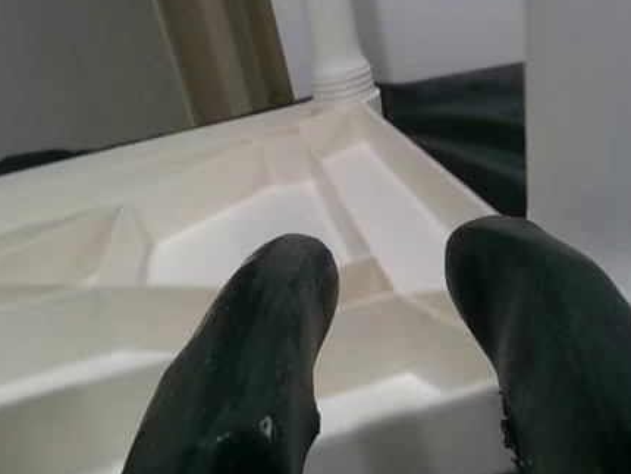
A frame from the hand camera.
Find the depth of the surface at column 319, row 91.
Answer:
Close to 44.6 cm.
quick q: the surface at column 272, row 259 farther from cam than the surface at column 584, row 19?
Answer:
Nope
how far away is the surface at column 574, row 333 from the surface at column 228, row 385
Answer:
Best guess: 3.8 cm.
does the camera sit more than 10 cm from the surface at column 228, row 385
Answer:
Nope
What is the direct line distance between the surface at column 584, row 19 and the surface at column 319, row 91?
Answer:
approx 34.0 cm
Compute the depth of the surface at column 574, row 333 in camera coordinates.
Answer:
Somewhere near 6.5 cm.
Compute the depth of the surface at column 489, row 241 in camera coordinates.
Answer:
I'd say 9.0 cm.
what depth is the surface at column 596, row 370 at
Answer:
6.1 cm, roughly.
